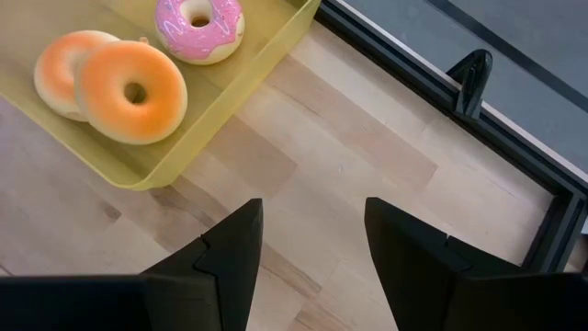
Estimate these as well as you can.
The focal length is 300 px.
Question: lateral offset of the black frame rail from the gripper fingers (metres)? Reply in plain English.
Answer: Roughly 0.155 meters to the right for the black frame rail.

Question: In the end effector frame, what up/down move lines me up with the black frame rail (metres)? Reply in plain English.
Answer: Estimate: 0.009 meters up.

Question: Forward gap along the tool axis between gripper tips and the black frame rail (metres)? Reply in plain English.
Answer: About 0.210 meters.

